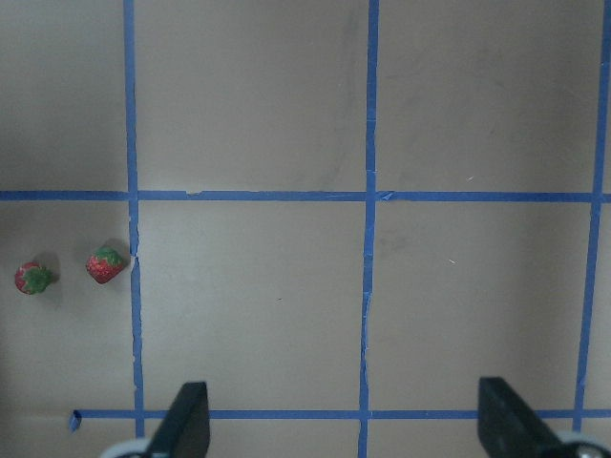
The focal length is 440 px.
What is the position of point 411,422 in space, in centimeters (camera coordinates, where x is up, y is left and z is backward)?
(-21.2, -11.6, -49.0)

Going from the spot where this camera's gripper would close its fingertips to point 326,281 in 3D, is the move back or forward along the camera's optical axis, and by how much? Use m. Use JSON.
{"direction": "forward", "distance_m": 0.308}

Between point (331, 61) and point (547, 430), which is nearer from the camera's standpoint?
point (547, 430)

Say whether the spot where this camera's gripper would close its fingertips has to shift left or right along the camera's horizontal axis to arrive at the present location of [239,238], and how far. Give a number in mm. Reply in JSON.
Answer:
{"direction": "left", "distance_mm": 83}

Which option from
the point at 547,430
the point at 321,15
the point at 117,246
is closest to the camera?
the point at 547,430

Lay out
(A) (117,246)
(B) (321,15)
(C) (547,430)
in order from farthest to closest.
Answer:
(A) (117,246) → (B) (321,15) → (C) (547,430)

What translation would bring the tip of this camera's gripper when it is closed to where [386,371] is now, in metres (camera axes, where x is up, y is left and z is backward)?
(-0.096, -0.074, -0.321)

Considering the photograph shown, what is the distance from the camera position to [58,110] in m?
0.44

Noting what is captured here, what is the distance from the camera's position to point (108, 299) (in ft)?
1.54

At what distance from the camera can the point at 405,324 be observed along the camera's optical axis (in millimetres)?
475

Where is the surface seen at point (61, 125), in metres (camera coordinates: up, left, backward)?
(0.105, 0.247, -0.446)

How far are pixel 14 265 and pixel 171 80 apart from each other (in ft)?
0.83

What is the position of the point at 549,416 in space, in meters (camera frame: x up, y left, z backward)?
(-0.207, -0.269, -0.490)

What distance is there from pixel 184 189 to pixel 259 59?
15.0 cm

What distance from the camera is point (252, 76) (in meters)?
0.44

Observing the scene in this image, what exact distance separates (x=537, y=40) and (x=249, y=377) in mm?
455

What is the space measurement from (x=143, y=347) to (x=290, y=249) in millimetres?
191

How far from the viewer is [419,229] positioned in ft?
1.51

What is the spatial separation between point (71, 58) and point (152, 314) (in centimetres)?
27.0

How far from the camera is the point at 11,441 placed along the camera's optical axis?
1.609ft

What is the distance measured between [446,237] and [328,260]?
0.12 m

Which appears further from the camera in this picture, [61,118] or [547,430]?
[61,118]

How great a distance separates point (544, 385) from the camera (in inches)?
19.14

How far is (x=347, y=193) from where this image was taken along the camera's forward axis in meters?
0.46

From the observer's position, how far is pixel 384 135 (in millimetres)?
449

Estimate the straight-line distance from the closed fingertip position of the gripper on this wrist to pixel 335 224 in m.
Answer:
0.31

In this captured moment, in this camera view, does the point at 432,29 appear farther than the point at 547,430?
Yes
